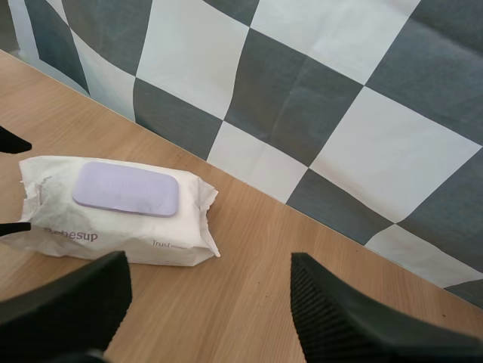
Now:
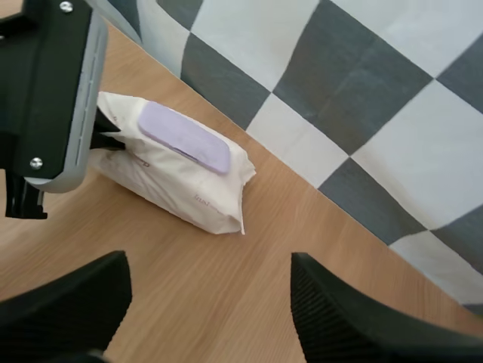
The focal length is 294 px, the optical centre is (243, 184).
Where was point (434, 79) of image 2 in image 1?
[364, 85]
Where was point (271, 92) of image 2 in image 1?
[223, 120]
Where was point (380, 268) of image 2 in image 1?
[360, 269]
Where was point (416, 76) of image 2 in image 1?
[348, 86]
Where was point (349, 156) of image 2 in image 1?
[308, 168]
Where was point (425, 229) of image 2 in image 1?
[392, 223]
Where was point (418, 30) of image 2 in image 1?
[339, 46]
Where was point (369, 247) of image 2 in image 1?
[345, 251]
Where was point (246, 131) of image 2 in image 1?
[207, 161]
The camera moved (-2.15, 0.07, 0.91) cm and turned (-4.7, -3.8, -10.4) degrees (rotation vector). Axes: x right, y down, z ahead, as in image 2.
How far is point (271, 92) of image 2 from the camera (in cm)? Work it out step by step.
Match in image 1: (223, 120)
Lens distortion: small
Without the rotation = (223, 120) rotated by (4.7, 3.8, 10.4) degrees = (257, 94)
Shift in x = 257 - 271 = -14 px
Pixels from centre = 257 - 243 = 14 px
Depth = (focal length · move right - pixels from centre · move ahead) / shift = (294 · (-2.15) - 14 · 0.91) / (-14) = (-632.1 - 12.74) / (-14) = -644.84 / (-14) = 46.1 cm
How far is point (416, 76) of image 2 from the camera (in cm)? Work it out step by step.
Match in image 1: (348, 86)
Lens distortion: small
Without the rotation = (348, 86) rotated by (4.7, 3.8, 10.4) degrees = (393, 79)
Shift in x = 393 - 416 = -23 px
Pixels from centre = 393 - 243 = 150 px
Depth = (focal length · move right - pixels from centre · move ahead) / shift = (294 · (-2.15) - 150 · 0.91) / (-23) = (-632.1 - 136.5) / (-23) = -768.6 / (-23) = 33.4 cm
